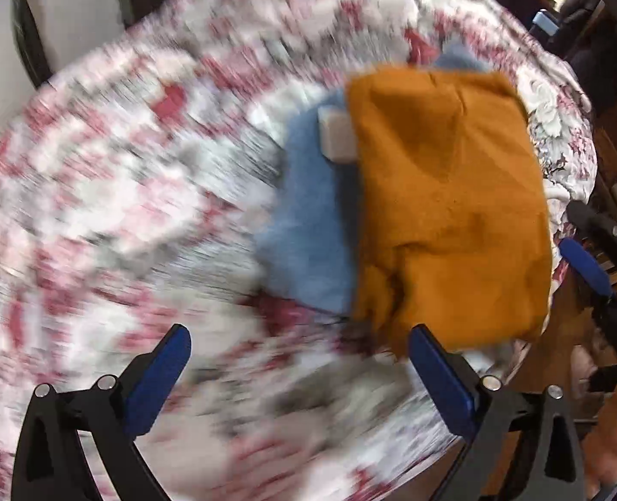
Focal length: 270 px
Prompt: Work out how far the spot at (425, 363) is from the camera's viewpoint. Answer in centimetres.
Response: I'd say 9.9 centimetres.

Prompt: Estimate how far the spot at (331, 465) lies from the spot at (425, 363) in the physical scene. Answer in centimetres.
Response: Best guess: 12.4 centimetres.

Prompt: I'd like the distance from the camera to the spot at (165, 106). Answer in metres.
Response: The camera is 0.289 metres from the spot at (165, 106).

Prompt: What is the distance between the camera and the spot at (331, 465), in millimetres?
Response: The camera is 148 millimetres from the spot at (331, 465).

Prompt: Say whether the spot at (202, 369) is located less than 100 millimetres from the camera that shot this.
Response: No.

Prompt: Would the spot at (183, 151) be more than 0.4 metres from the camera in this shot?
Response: No.

